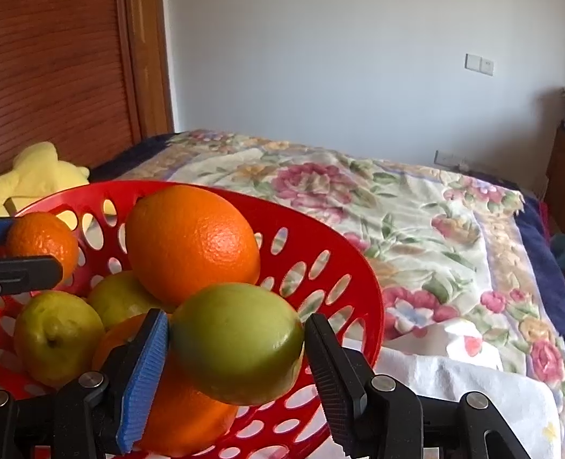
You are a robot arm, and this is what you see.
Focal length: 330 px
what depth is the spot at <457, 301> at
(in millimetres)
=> Somewhere near 636 millimetres.
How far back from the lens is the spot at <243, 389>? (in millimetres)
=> About 103 millimetres.
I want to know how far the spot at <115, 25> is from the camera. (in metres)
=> 0.902 metres.
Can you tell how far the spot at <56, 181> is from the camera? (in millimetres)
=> About 579 millimetres.
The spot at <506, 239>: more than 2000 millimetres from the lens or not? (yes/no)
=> no
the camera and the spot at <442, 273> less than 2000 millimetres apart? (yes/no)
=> yes
